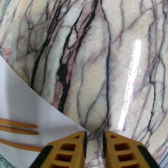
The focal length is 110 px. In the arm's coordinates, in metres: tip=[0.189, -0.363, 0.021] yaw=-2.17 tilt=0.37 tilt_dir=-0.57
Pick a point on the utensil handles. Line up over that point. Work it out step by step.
Utensil handles: at (18, 125)
Going straight down, the gripper lands at: (89, 123)
Error right in the image ≈ -0.089 m
Error up in the image ≈ -0.010 m
Image right, in the arm's axes = (cos(yaw), sin(yaw)) = (cos(-2.17), sin(-2.17)) = (-0.564, -0.826)
Image up, in the arm's axes = (-sin(yaw), cos(yaw)) = (0.826, -0.564)
Move = error right * image right + error up * image up = -0.089 * (-0.564, -0.826) + (-0.010) * (0.826, -0.564) = (0.042, 0.079) m
Goal = tip + move = (0.189, -0.363) + (0.042, 0.079) = (0.231, -0.284) m
Length of the move = sqrt(0.042^2 + 0.079^2) = 0.089 m
Lined up before moving (within 0.02 m)? 0.089 >= 0.02, so no
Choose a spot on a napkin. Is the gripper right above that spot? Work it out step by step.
Napkin: at (24, 101)
Going straight down, the gripper lands at: (89, 123)
Error right in the image ≈ -0.072 m
Error up in the image ≈ 0.021 m
Image right, in the arm's axes = (cos(yaw), sin(yaw)) = (cos(-2.17), sin(-2.17)) = (-0.564, -0.826)
Image up, in the arm's axes = (-sin(yaw), cos(yaw)) = (0.826, -0.564)
Move = error right * image right + error up * image up = -0.072 * (-0.564, -0.826) + 0.021 * (0.826, -0.564) = (0.058, 0.048) m
Goal = tip + move = (0.189, -0.363) + (0.058, 0.048) = (0.247, -0.315) m
Length of the move = sqrt(0.058^2 + 0.048^2) = 0.075 m
Lined up (within 0.02 m)? 0.075 >= 0.02, so no
